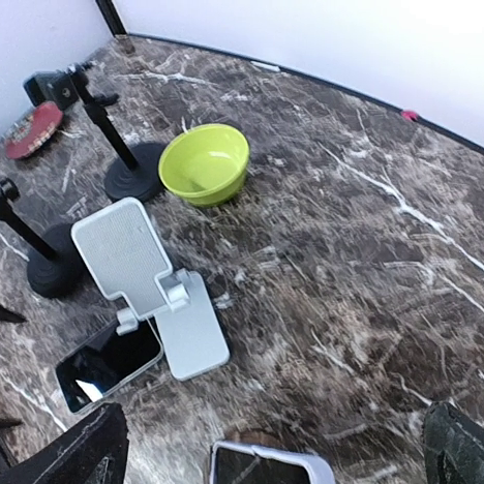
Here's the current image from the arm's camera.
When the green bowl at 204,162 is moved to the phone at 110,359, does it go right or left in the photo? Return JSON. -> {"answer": "left"}
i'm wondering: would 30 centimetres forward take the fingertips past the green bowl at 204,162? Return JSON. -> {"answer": false}
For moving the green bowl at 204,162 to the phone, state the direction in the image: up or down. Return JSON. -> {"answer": "down"}
